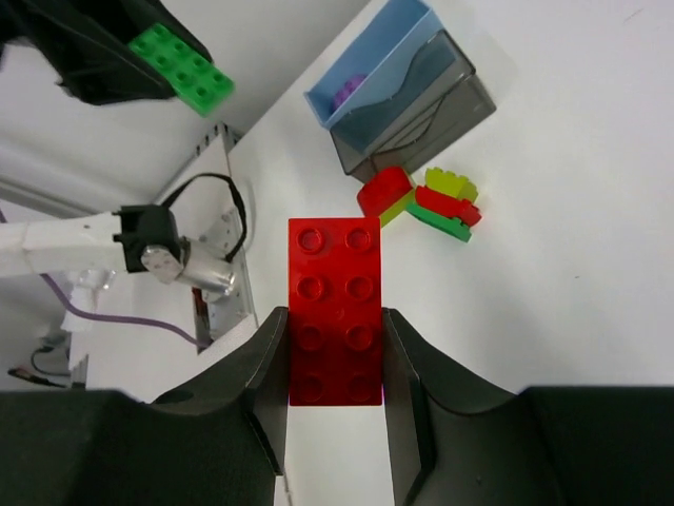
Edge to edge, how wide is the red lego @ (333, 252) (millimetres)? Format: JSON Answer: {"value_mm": 30}
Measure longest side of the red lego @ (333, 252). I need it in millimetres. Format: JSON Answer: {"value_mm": 63}
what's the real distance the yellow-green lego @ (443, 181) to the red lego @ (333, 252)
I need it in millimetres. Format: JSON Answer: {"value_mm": 285}
